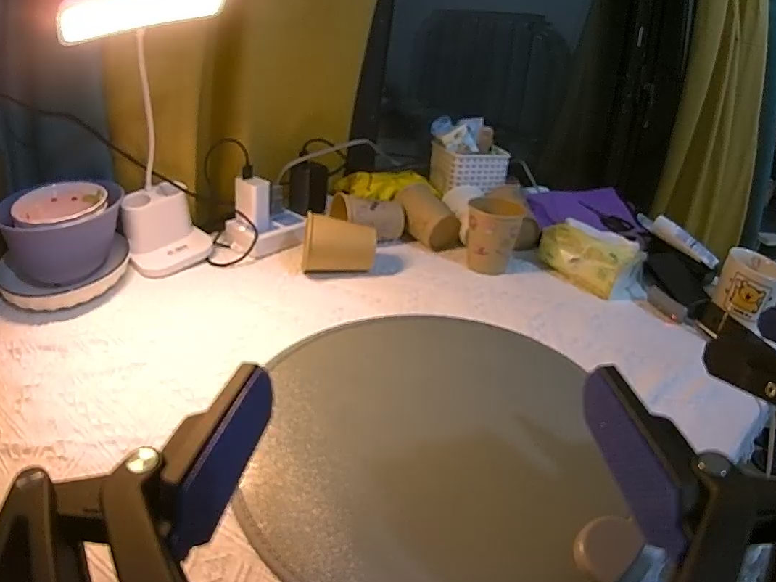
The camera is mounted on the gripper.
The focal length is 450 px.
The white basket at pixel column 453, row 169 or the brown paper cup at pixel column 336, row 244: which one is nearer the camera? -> The brown paper cup.
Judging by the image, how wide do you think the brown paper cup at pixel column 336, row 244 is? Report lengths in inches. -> 2.2in.
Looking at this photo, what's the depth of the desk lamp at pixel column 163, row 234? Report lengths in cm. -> 46.8cm.
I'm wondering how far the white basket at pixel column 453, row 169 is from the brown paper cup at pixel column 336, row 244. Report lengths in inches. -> 9.4in.
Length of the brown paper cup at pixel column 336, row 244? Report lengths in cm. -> 8.1cm.
